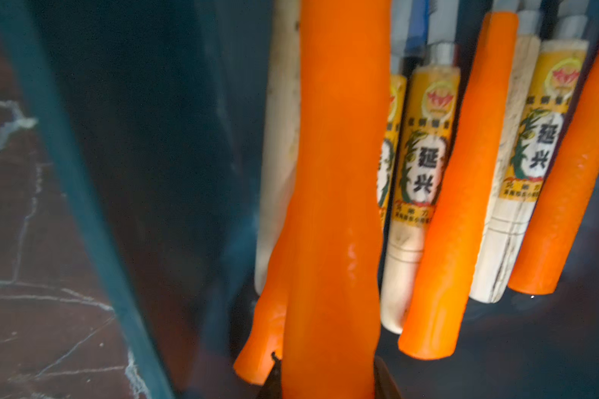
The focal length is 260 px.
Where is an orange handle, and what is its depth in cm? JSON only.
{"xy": [428, 340], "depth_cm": 12.7}
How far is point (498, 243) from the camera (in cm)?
14.0
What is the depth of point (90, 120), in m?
0.060
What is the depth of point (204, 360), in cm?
10.5
